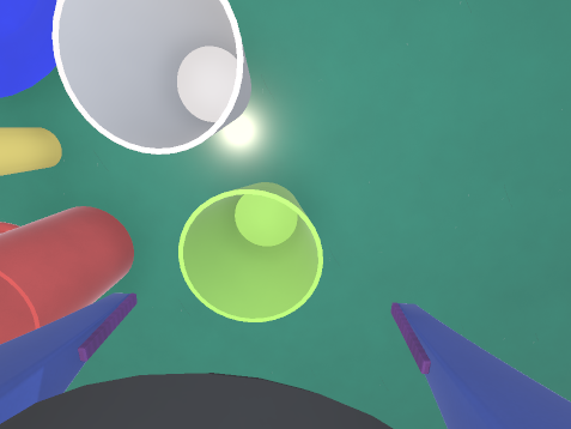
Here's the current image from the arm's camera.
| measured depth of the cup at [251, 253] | 270 millimetres. |
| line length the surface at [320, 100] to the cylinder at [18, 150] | 238 millimetres. |
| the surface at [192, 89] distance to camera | 247 millimetres. |
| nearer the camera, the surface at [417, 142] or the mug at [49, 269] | The mug at [49, 269]. |
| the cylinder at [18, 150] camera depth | 230 millimetres. |
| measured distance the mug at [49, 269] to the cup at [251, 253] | 145 millimetres. |
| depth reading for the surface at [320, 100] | 248 millimetres. |
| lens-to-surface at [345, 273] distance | 293 millimetres. |
